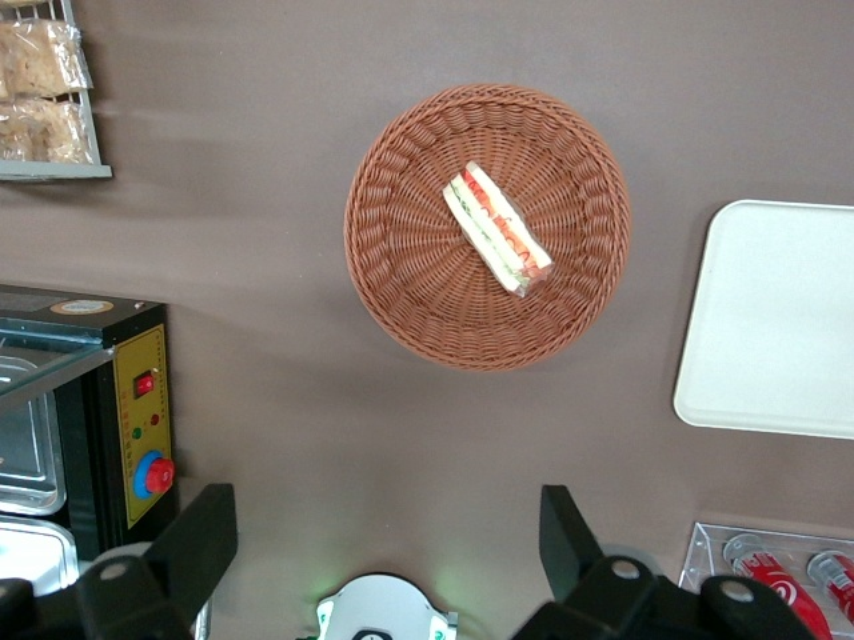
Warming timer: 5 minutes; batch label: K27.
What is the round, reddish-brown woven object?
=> It is a wicker basket.
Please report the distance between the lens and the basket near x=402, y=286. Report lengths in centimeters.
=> 59.6cm
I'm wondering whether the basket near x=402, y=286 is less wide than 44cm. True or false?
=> true
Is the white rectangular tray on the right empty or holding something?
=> Empty
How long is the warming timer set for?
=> 5 minutes
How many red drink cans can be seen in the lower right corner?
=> Two
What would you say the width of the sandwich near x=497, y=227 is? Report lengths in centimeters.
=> 5.1cm
